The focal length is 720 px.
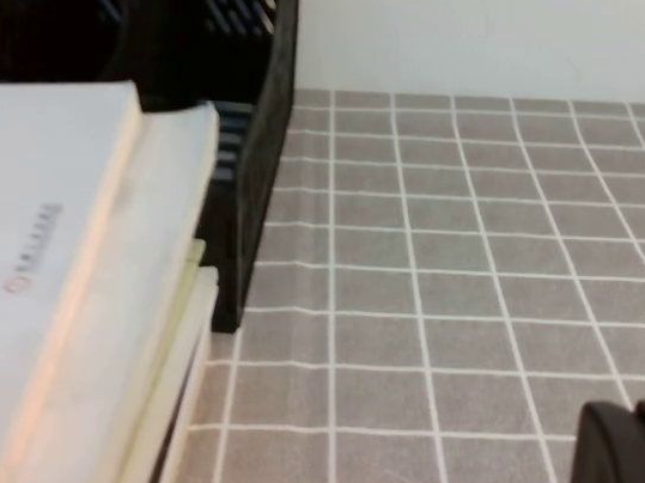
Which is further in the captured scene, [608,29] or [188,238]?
[608,29]

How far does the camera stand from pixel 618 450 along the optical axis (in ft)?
0.316

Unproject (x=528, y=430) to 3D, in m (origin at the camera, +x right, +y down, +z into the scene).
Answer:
(0.100, 0.092, 0.348)

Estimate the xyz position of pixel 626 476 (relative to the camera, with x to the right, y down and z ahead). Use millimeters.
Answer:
(38, 30, 90)

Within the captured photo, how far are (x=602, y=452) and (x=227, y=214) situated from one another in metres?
0.254

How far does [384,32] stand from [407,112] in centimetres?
6.5

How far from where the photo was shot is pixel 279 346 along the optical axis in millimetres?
381

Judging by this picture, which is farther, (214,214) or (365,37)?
(365,37)

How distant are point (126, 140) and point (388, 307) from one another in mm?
188

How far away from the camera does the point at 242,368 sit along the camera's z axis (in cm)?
36.6

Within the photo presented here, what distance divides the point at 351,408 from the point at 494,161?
0.863 feet

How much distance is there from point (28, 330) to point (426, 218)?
0.321m

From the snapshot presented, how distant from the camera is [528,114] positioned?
1.979ft

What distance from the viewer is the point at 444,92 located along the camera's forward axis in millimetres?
620

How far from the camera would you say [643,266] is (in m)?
0.458

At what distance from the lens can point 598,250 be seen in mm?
466

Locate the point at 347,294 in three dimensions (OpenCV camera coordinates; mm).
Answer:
(14, 31, 416)

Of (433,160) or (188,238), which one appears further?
(433,160)

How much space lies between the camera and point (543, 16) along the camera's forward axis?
1.909ft

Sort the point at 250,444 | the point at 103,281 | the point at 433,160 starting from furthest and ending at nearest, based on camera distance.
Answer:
the point at 433,160 > the point at 250,444 > the point at 103,281

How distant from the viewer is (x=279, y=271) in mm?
426

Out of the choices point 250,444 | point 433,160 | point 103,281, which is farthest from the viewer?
point 433,160

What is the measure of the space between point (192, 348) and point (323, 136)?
0.277m
